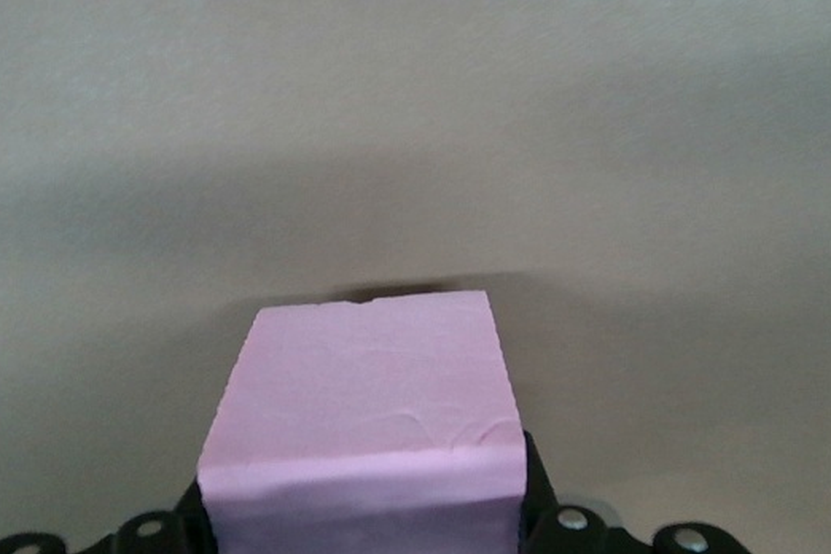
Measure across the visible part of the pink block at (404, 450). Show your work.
Real size ≈ 6.0 cm
Endpoints: (204, 450), (524, 450)
Size in the image = 524 - 204 = 320 px
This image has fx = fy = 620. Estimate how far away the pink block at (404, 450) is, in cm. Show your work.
Depth = focal length * real size / size in the image = 620 * 6.0 / 320 = 11.6 cm
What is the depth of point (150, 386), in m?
0.202
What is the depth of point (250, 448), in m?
0.115
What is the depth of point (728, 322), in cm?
18.9
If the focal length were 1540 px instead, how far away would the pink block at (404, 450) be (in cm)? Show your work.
Depth = focal length * real size / size in the image = 1540 * 6.0 / 320 = 28.9 cm
